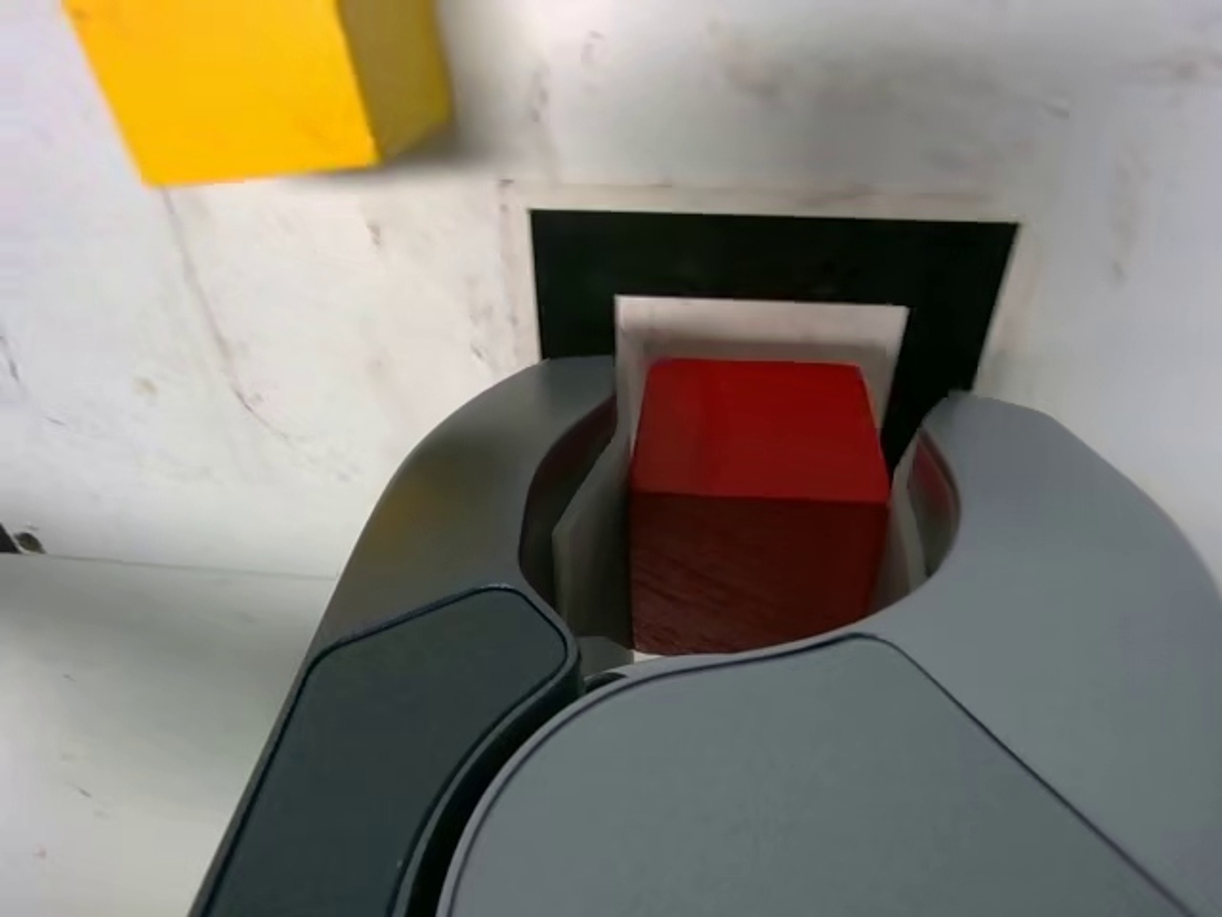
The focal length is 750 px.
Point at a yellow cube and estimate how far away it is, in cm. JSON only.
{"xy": [222, 90], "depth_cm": 10.8}
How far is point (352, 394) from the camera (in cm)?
18.3
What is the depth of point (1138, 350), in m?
0.155
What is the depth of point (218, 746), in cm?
28.2
